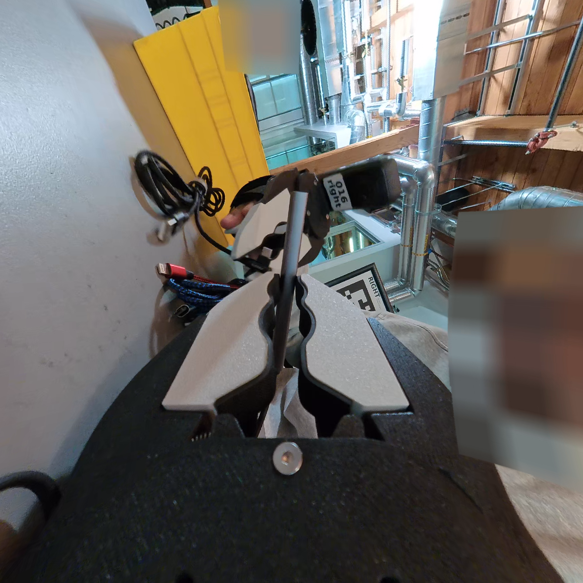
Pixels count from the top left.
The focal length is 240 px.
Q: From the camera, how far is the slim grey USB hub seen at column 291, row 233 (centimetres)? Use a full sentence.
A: The range from the camera to the slim grey USB hub seen at column 291, row 233 is 12.7 cm.
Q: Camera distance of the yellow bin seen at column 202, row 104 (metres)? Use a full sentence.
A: In this image, the depth of the yellow bin seen at column 202, row 104 is roughly 0.294 m.
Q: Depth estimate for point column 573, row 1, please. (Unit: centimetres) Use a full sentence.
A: The range from the camera to point column 573, row 1 is 177.6 cm.
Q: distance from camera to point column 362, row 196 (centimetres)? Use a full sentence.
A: Along the camera's viewing axis, point column 362, row 196 is 25.1 cm out.
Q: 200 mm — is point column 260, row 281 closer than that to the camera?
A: yes
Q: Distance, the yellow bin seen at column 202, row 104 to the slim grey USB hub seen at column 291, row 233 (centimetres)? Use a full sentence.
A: The real-world distance between the yellow bin seen at column 202, row 104 and the slim grey USB hub seen at column 291, row 233 is approximately 27.8 cm.
